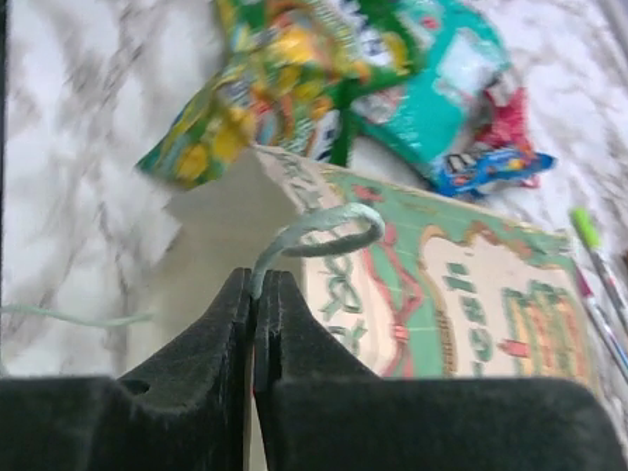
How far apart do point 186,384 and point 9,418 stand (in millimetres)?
42

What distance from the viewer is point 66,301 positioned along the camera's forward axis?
368mm

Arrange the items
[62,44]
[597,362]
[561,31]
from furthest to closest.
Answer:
[561,31], [597,362], [62,44]

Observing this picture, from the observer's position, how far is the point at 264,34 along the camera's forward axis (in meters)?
0.432

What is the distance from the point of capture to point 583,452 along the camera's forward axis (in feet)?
0.109

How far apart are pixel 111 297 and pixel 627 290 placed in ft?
1.583

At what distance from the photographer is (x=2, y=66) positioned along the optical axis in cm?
40.7

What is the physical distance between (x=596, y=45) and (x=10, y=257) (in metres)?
0.694

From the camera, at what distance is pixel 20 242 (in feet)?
1.214

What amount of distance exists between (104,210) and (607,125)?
558mm

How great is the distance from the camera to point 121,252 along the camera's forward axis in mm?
393

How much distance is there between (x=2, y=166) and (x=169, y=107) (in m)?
0.135

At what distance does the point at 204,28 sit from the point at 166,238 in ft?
0.674

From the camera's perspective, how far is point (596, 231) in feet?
1.880

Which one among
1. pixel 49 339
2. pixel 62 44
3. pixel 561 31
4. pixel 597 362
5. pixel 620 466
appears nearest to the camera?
pixel 620 466

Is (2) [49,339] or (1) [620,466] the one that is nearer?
(1) [620,466]

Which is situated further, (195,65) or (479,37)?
(479,37)

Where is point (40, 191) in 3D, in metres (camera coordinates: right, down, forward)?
(-0.197, -0.031, 0.386)

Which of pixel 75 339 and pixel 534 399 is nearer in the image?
pixel 534 399

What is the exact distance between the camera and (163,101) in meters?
0.448

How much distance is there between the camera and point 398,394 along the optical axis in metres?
0.035

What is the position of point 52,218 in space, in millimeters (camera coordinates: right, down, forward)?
(-186, -12, 384)

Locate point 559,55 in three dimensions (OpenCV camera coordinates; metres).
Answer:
(0.291, -0.214, 0.658)
